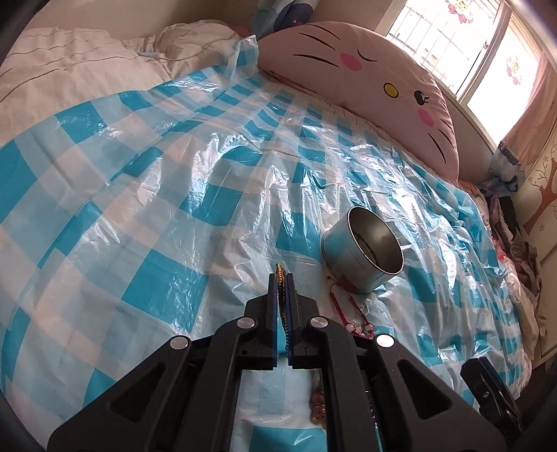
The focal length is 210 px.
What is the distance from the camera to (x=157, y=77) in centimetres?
31.1

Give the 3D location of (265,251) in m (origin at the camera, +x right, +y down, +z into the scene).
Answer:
(-0.011, 0.025, 0.210)

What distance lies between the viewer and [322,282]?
216 mm

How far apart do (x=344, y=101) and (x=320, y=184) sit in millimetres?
644

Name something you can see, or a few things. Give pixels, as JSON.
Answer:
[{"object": "round silver tin", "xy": [364, 243]}, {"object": "thin gold-and-green beaded bracelet", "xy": [279, 268]}]

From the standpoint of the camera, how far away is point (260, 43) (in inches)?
23.93

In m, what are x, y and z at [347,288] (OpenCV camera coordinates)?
(0.080, 0.069, 0.226)

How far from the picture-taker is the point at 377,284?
0.711ft

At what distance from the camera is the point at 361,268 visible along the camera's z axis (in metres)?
0.20

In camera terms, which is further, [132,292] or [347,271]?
[347,271]

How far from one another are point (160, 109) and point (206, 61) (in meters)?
0.33

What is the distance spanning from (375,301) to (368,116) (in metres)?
0.79

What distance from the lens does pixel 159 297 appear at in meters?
0.14

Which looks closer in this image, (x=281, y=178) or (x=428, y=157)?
(x=281, y=178)

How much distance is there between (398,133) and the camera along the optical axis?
0.74 metres

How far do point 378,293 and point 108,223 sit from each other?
1.014ft

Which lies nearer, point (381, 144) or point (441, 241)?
point (441, 241)

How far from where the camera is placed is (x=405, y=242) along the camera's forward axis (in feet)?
1.04
